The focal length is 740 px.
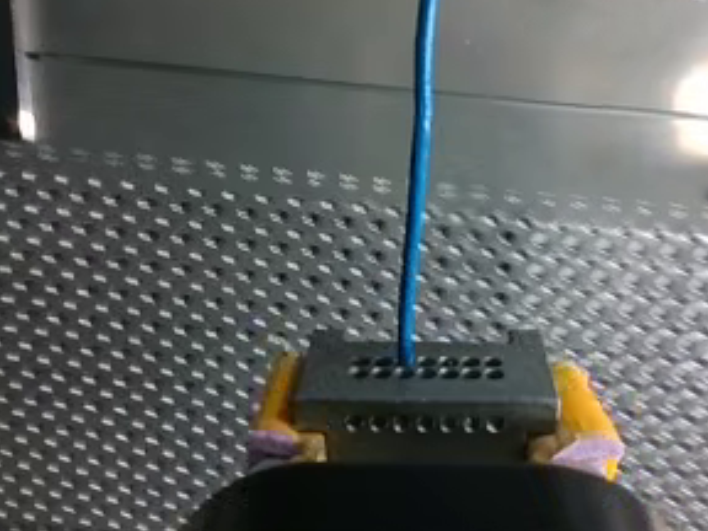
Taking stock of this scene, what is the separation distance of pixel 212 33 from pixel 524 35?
0.177 meters

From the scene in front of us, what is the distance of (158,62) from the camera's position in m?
0.439

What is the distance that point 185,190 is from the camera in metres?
0.459

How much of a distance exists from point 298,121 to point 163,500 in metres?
0.278

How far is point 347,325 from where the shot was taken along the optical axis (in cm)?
47.4

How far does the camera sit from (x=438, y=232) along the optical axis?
451 millimetres

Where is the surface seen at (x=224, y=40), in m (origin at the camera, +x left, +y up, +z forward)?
(0.073, 0.128, 0.431)

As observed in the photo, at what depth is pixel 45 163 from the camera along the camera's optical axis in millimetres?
463

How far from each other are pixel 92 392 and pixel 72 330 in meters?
0.043

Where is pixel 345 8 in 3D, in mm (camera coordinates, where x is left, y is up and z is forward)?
(4, 144, 419)

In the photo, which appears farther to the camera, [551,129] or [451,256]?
[451,256]

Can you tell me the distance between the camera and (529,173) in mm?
434

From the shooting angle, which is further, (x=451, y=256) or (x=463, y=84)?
(x=451, y=256)

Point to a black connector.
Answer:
(424, 389)

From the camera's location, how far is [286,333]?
47.9cm

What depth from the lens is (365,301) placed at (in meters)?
0.467

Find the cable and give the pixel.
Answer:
[421,153]

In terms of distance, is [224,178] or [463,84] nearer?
[463,84]

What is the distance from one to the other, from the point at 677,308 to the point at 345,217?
214mm
